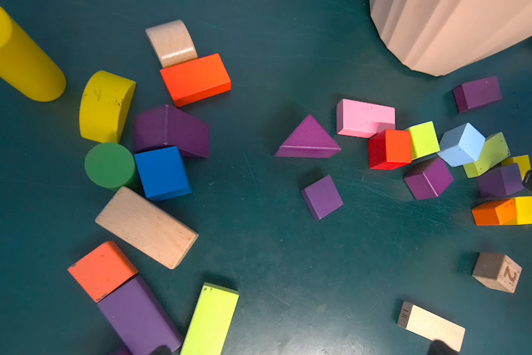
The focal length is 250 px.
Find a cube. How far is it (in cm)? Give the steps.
Position in the image: (462, 140)
Edges: (446, 132), (476, 159)
Size in pixels = √((476 − 446)² + (159 − 132)²) = 40 px
True size ≈ 4.1 cm
Distance from the camera = focal length × true size ÷ size in pixels = 250 × 4.1 ÷ 40 = 25.6 cm
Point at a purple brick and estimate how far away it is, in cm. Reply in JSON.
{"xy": [132, 310], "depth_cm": 18.5}
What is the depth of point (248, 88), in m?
0.233
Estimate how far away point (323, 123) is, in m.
0.253
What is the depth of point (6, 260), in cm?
17.8
